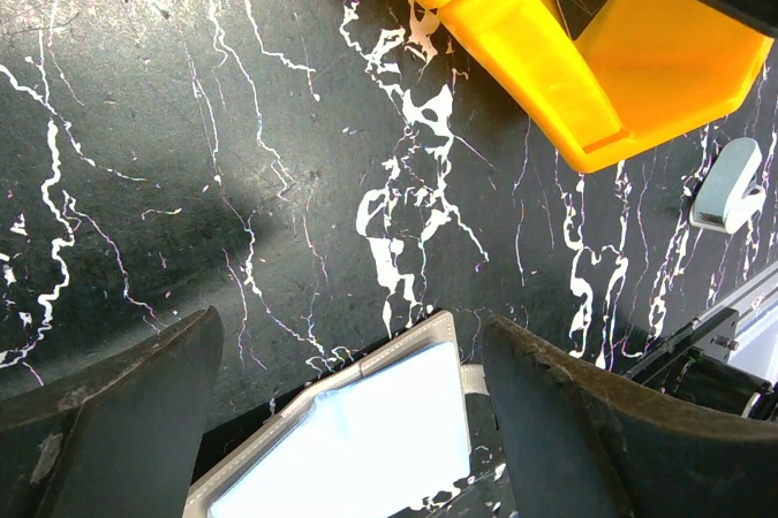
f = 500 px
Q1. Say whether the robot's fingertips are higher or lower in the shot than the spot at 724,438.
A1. Higher.

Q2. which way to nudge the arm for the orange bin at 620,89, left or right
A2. Right.

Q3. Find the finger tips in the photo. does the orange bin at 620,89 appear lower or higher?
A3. Higher.

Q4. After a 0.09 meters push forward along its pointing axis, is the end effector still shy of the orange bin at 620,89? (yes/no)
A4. Yes.

